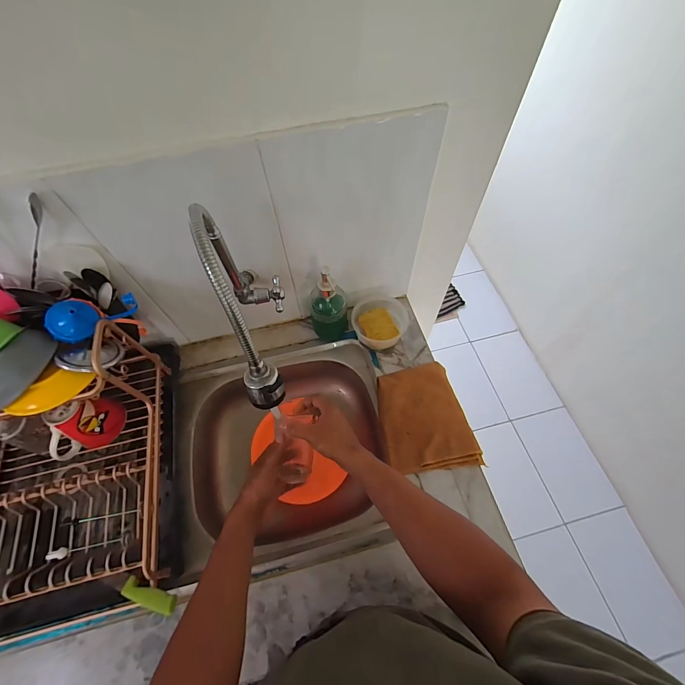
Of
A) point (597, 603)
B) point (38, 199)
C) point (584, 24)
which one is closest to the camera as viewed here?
point (38, 199)

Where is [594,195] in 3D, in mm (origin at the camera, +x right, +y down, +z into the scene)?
(845, -492, 1099)

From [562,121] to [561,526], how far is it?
59.22 inches

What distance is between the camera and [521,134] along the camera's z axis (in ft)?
4.433

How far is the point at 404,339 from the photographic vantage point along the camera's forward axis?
2.379ft

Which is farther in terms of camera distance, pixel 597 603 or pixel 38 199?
pixel 597 603

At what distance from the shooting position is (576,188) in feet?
3.847

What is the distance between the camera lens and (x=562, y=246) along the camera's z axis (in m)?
1.288

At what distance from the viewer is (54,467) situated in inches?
23.28

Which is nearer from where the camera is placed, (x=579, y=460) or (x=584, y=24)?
(x=584, y=24)

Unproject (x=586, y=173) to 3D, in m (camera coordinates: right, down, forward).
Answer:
(0.831, -0.575, 1.117)

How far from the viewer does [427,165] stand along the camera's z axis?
0.481 metres

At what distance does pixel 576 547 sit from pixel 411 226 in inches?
55.01

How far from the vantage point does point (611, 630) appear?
1132 mm

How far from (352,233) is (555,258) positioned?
1.173 metres

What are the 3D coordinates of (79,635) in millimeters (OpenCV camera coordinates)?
(-386, 430, 481)

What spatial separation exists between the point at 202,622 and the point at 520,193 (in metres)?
1.748

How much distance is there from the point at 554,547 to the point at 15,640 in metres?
1.582

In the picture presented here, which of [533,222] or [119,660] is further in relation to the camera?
[533,222]

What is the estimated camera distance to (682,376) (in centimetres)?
86.6

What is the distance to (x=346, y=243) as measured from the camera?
22.65 inches

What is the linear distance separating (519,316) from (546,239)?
0.395 meters

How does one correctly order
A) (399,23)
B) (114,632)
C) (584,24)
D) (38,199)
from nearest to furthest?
(38,199) → (399,23) → (114,632) → (584,24)
